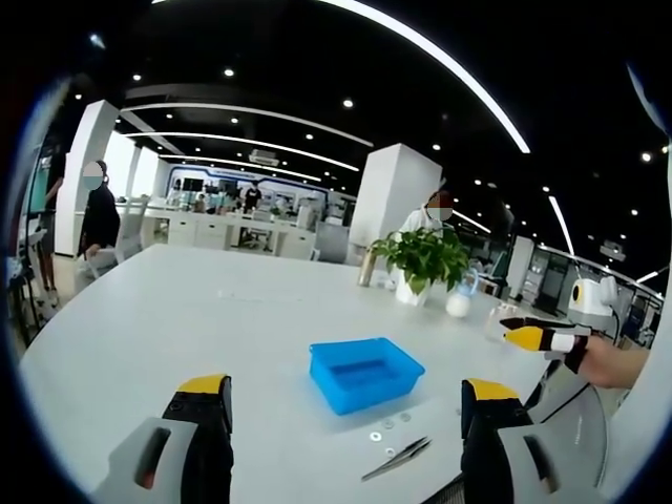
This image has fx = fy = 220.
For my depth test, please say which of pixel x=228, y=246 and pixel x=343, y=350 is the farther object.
Pixel x=228, y=246

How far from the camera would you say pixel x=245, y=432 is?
~0.20 metres

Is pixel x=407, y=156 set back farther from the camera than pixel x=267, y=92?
Yes

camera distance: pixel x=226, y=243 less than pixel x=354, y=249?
Yes

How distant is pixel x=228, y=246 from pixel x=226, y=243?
~0.19 metres

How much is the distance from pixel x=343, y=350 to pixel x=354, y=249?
~2.71 metres

